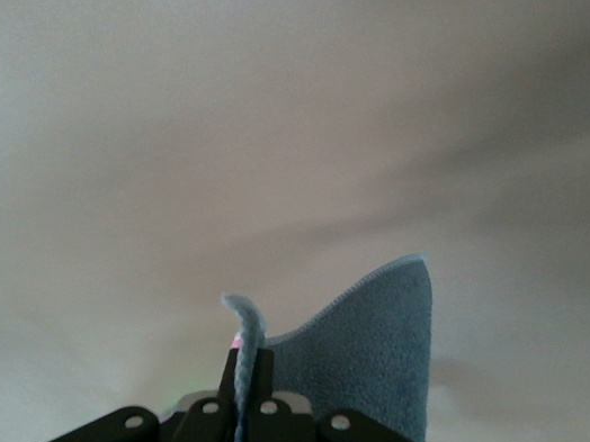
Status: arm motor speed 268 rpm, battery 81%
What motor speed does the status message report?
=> The reported arm motor speed is 268 rpm.
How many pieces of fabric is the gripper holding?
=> Just one
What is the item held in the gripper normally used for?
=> Wiping or drying things
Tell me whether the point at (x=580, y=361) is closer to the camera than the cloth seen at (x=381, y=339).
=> nope
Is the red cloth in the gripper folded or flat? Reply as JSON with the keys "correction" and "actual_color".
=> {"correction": "The cloth in the gripper is not red.", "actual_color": "blue-grey"}
